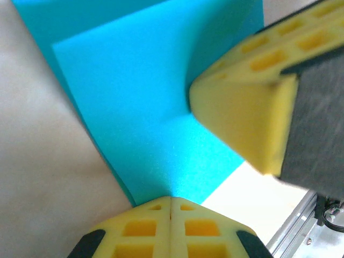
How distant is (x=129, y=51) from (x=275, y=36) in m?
0.05

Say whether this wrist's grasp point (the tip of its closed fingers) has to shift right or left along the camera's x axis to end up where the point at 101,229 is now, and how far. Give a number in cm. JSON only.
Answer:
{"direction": "left", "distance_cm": 2.1}

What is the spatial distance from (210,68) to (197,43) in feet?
0.04

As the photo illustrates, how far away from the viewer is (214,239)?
0.197ft

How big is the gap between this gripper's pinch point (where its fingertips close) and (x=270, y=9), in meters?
0.11

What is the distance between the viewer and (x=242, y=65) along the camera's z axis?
0.07 meters

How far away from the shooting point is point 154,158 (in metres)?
0.08

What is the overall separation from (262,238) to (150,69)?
0.586 feet

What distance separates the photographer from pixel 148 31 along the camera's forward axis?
2.60 inches

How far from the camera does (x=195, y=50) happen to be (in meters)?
0.08

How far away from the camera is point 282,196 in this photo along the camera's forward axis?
0.18m

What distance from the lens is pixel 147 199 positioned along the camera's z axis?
0.278ft

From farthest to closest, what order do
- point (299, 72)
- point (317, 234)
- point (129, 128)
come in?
1. point (317, 234)
2. point (129, 128)
3. point (299, 72)

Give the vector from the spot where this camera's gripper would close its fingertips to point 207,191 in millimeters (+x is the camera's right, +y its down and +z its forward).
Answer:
(19, -3, 15)

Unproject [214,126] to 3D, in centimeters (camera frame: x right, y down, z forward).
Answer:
(1.7, -0.2, 7.8)

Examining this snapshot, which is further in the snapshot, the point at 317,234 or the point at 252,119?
the point at 317,234

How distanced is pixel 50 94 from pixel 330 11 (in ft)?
0.29

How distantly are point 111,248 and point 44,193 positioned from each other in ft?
0.08

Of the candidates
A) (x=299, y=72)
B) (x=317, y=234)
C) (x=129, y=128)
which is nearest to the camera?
(x=299, y=72)

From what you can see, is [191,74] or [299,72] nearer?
[299,72]

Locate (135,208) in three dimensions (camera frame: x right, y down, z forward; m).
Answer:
(-0.012, 0.029, 0.080)

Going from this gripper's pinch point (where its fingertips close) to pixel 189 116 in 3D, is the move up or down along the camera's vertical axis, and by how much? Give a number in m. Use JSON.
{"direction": "up", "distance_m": 0.040}

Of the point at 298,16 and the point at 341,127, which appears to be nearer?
the point at 341,127

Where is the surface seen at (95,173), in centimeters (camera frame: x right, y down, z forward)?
(-2.4, 1.4, 6.8)

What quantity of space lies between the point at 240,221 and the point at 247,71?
0.12 meters

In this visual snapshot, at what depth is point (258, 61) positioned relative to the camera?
0.07 meters

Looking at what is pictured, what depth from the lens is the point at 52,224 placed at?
0.06 metres
